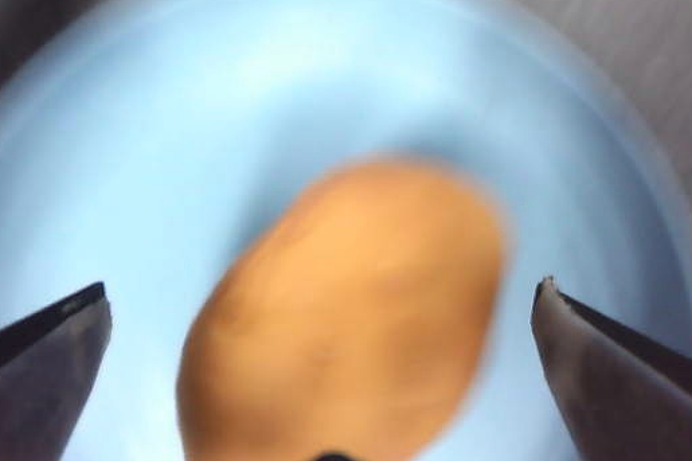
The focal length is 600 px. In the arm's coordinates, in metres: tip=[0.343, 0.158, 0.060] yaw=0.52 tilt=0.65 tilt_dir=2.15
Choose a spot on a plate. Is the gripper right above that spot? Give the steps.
Plate: pixel (221, 90)
Going straight down, the gripper lands at: (323, 298)
Gap right in the image ~ -0.033 m
Gap up in the image ~ 0.064 m
Image right, in the arm's axes = (cos(yaw), sin(yaw)) = (cos(0.52), sin(0.52)) = (0.868, 0.497)
Image up, in the arm's axes = (-sin(yaw), cos(yaw)) = (-0.497, 0.868)
Move = gap right * image right + gap up * image up = -0.033 * (0.868, 0.497) + 0.064 * (-0.497, 0.868) = (-0.060, 0.039) m
Target = tip + move = (0.343, 0.158) + (-0.060, 0.039) = (0.283, 0.197) m
Distance to move = sqrt((-0.060)**2 + 0.039**2) = 0.072 m
Lined up (within 0.02 m)? 0.072 >= 0.02, so no
